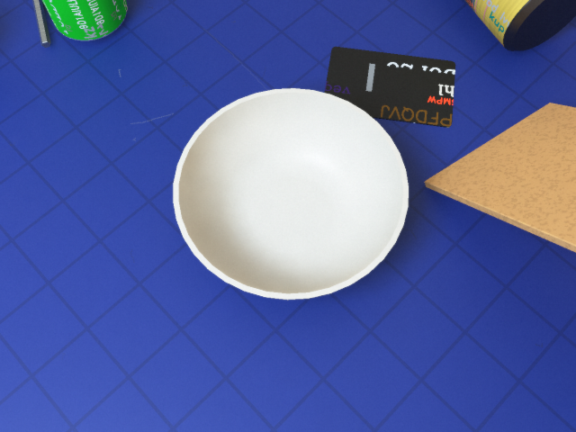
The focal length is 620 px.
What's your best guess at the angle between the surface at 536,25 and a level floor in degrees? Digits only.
90

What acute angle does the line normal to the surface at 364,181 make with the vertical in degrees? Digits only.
45

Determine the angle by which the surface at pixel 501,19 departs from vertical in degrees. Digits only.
6

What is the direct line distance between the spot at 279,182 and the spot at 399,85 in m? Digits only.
0.110

